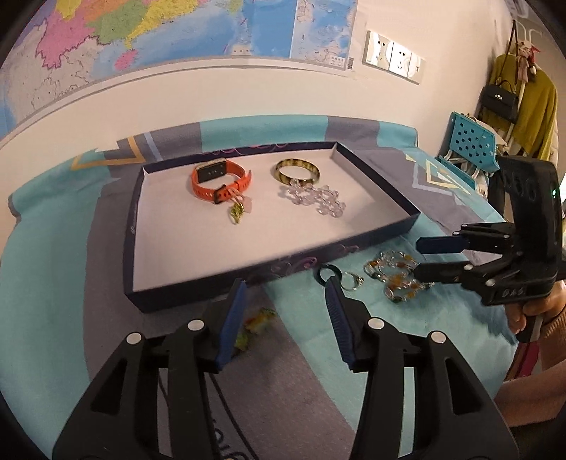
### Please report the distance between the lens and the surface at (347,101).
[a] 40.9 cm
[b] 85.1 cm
a

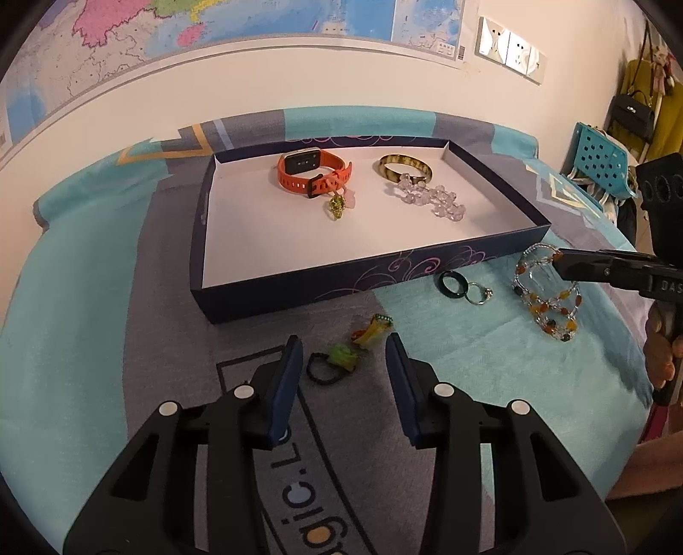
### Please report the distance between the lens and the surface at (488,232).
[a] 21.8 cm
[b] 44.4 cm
a

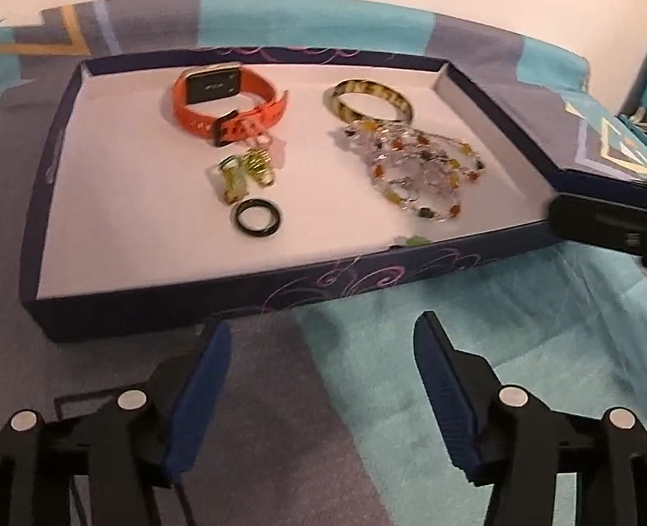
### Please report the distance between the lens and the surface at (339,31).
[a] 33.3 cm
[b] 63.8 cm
a

